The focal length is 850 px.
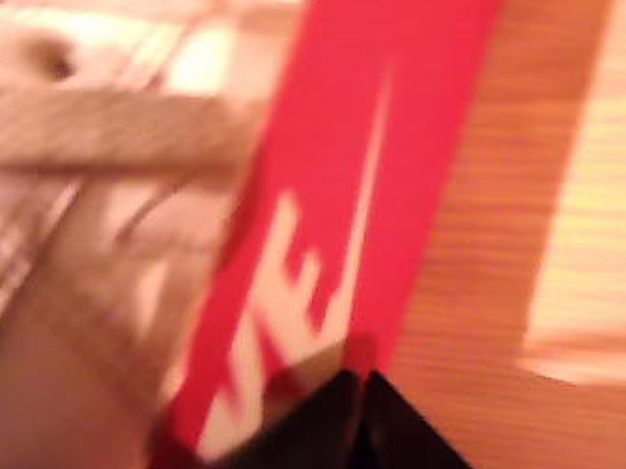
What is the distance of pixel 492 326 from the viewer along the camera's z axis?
161mm

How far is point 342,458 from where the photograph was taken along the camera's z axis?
101 mm

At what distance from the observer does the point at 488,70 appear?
0.175m

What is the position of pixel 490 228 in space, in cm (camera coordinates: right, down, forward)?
(3.5, -0.1, 16.6)

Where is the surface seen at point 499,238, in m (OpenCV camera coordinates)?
(0.037, 0.001, 0.165)

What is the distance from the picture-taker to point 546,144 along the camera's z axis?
0.167 m

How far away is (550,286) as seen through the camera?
0.160m

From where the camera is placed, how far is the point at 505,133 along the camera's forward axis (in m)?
0.170

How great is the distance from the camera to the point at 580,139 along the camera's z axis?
165 mm

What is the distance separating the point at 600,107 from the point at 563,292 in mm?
38

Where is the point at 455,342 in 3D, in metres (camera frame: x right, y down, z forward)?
(0.027, 0.021, 0.163)

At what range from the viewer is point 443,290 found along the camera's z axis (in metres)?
0.166

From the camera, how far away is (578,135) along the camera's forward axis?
16.6cm
